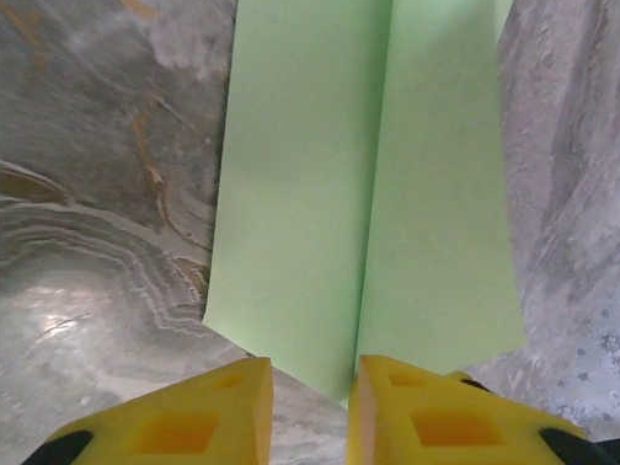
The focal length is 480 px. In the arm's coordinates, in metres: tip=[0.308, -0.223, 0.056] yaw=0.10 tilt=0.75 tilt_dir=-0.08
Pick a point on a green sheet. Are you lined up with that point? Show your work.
Green sheet: pixel (288, 299)
Spot straight below the gripper: (202, 279)
Gap right in the picture ≈ 0.025 m
Gap up in the picture ≈ -0.023 m
Picture right, in the arm's axes = (cos(yaw), sin(yaw)) = (cos(0.10), sin(0.10)) = (0.995, 0.100)
Picture up, in the arm's axes = (-sin(yaw), cos(yaw)) = (-0.100, 0.995)
Move = gap right * picture right + gap up * picture up = 0.025 * (0.995, 0.100) + (-0.023) * (-0.100, 0.995) = (0.027, -0.020) m
New position = tip + move = (0.308, -0.223) + (0.027, -0.020) = (0.335, -0.243) m
Length of the move = sqrt(0.027^2 + (-0.020)^2) = 0.034 m
Lined up (within 0.02 m)? 0.034 >= 0.02, so no
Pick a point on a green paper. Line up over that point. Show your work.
Green paper: pixel (306, 83)
Spot straight below the gripper: (202, 279)
Gap right in the picture ≈ 0.033 m
Gap up in the picture ≈ 0.042 m
Picture right, in the arm's axes = (cos(yaw), sin(yaw)) = (cos(0.10), sin(0.10)) = (0.995, 0.100)
Picture up, in the arm's axes = (-sin(yaw), cos(yaw)) = (-0.100, 0.995)
Move = gap right * picture right + gap up * picture up = 0.033 * (0.995, 0.100) + 0.042 * (-0.100, 0.995) = (0.029, 0.045) m
New position = tip + move = (0.308, -0.223) + (0.029, 0.045) = (0.337, -0.178) m
Length of the move = sqrt(0.029^2 + 0.045^2) = 0.054 m
Lined up to begin with (within 0.02 m)? 0.054 >= 0.02, so no
